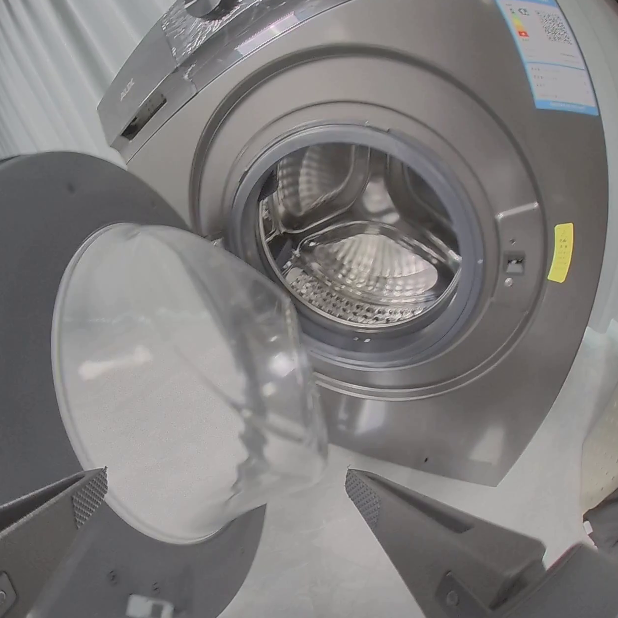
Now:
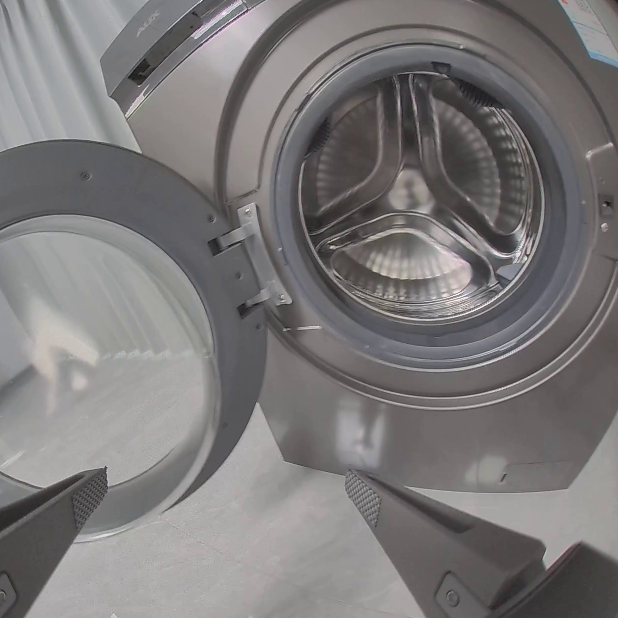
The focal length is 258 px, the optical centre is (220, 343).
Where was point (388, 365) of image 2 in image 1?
[318, 357]
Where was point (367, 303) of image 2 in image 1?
[313, 306]
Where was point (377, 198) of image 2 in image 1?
[350, 206]
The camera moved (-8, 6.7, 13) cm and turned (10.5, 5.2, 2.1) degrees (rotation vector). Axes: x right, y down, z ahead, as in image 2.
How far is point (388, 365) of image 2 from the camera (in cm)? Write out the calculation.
Match in image 1: (318, 357)
Lens distortion: too large to triangulate
Estimated depth ~ 28.0 cm
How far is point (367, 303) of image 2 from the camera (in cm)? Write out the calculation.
Match in image 1: (313, 306)
Lens distortion: too large to triangulate
Estimated depth ~ 32.5 cm
